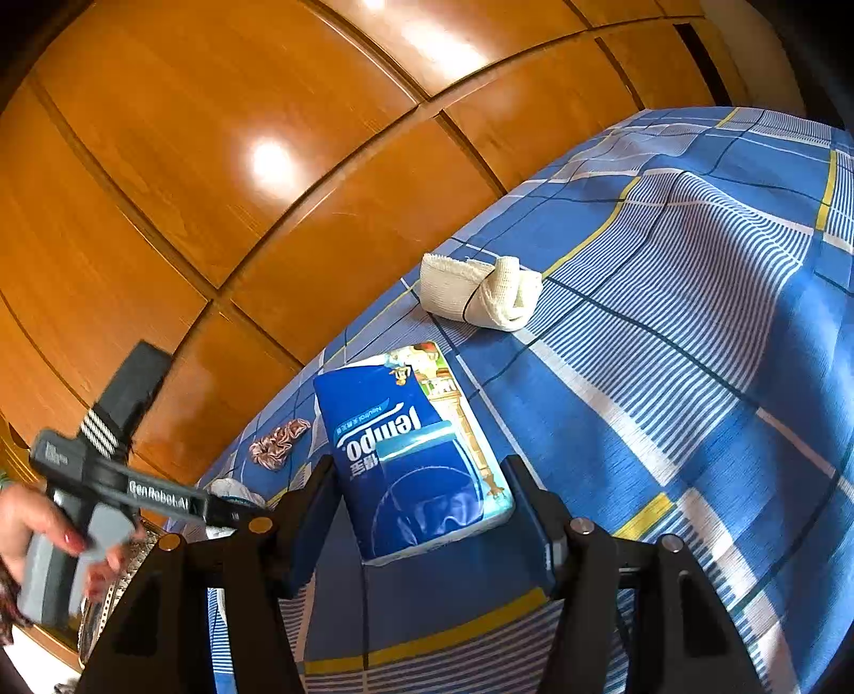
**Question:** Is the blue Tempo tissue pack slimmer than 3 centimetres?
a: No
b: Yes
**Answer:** a: No

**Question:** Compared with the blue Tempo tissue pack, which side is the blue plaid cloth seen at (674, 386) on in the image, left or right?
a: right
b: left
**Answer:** a: right

